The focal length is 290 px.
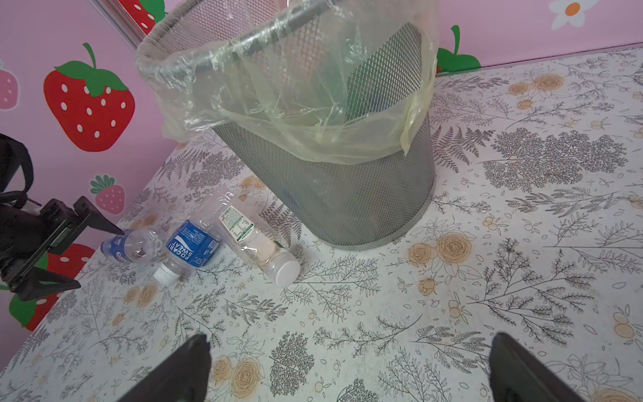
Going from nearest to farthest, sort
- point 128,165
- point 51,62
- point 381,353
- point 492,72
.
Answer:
point 381,353, point 492,72, point 51,62, point 128,165

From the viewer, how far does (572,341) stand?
242mm

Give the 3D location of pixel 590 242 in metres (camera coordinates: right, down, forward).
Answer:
(0.281, 0.040, 0.274)

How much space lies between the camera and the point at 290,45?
0.553 ft

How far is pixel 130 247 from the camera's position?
53.6cm

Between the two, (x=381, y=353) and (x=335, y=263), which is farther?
(x=335, y=263)

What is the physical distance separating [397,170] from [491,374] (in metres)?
0.217

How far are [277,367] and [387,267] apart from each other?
16.9 centimetres

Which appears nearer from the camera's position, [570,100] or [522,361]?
[522,361]

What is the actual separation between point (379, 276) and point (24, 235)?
468 millimetres

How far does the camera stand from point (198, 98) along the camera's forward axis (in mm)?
182

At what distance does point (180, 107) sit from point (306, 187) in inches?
5.02

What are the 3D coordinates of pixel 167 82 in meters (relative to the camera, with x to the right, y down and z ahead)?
(-0.099, -0.073, 0.196)

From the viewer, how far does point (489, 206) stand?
13.46 inches

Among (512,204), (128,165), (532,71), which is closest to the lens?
(512,204)

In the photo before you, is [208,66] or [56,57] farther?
[56,57]

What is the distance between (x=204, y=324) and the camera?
43.5cm

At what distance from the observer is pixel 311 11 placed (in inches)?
6.30

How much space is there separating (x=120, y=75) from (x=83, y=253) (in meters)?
0.407

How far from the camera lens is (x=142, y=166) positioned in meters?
0.809

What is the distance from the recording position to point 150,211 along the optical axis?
0.678 meters

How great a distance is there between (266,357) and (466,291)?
24.6cm

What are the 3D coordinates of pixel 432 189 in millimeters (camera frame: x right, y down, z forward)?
(151, -15, 375)
